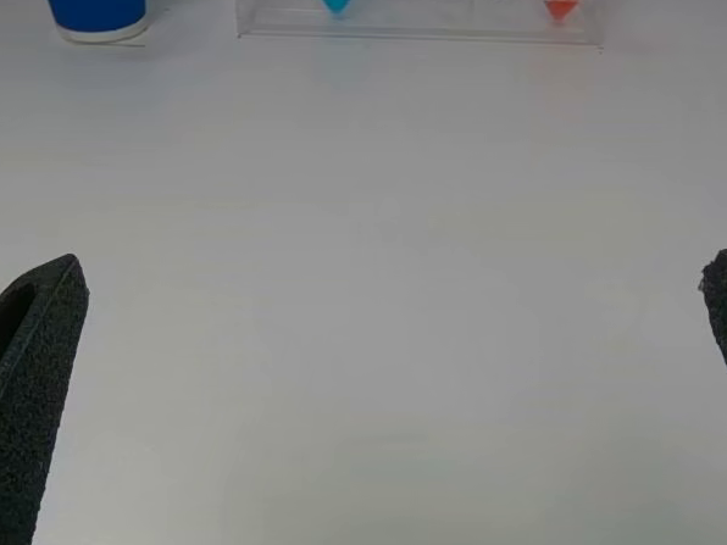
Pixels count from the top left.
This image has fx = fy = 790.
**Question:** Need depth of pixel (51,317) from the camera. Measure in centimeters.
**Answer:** It's roughly 10.3 cm from the lens.

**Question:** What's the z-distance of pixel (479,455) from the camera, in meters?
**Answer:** Approximately 0.264 m.

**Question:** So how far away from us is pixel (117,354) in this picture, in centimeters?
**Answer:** Approximately 29.5 cm.

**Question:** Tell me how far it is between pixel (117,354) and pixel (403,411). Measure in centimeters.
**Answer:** It's about 11.0 cm.

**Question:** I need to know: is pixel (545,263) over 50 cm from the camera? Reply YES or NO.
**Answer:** NO

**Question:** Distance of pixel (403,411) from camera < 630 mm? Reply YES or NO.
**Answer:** YES

